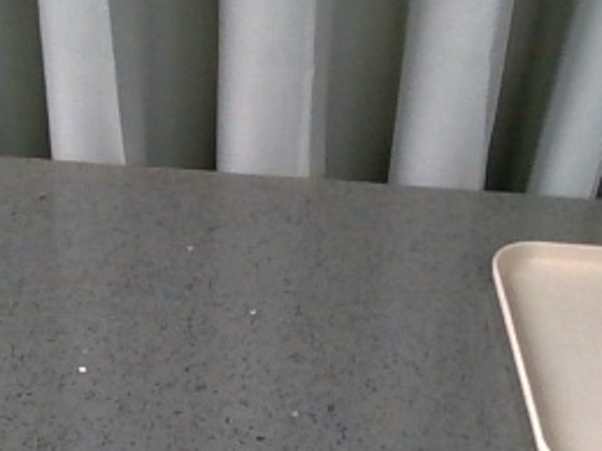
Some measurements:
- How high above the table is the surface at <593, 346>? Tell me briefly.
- It's 0 millimeters up.
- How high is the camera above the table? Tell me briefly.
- The camera is at 309 millimeters.
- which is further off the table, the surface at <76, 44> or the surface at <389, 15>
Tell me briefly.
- It's the surface at <389, 15>.
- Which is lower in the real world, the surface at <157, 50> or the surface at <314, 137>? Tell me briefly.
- It's the surface at <314, 137>.
